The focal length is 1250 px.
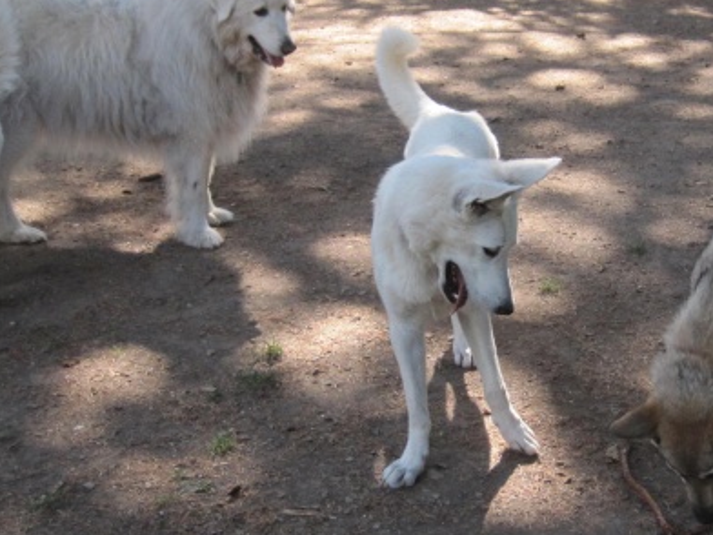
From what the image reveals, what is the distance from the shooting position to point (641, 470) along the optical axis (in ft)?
15.0

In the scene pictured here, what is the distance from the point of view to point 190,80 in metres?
6.90

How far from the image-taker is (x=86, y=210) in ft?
24.7

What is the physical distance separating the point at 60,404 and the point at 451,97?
4.41m

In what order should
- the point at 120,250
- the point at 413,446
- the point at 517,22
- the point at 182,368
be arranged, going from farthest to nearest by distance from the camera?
the point at 517,22 > the point at 120,250 > the point at 182,368 > the point at 413,446

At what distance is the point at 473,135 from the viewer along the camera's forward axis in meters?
5.03

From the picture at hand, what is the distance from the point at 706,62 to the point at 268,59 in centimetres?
425

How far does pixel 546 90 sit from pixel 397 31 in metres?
3.85

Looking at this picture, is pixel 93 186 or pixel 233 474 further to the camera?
pixel 93 186

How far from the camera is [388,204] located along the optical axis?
4.38 m

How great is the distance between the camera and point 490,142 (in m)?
5.11

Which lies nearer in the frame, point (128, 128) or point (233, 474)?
point (233, 474)

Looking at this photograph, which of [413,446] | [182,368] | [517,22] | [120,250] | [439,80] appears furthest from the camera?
[517,22]

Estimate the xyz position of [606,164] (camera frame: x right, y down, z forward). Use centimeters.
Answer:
(152, -63, 750)

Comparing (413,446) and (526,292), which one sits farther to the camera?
(526,292)

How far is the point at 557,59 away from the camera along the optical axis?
9.88 meters

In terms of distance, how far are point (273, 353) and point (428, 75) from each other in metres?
4.33

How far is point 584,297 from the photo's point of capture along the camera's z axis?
5.88 metres

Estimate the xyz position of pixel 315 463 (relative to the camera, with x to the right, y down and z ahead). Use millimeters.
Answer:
(-150, 735, 4780)

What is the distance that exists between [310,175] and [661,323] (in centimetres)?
286

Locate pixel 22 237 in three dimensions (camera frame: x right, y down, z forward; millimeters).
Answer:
(-1794, -166, 6994)

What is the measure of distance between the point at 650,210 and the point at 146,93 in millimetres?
2822

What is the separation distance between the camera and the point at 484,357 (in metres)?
4.65
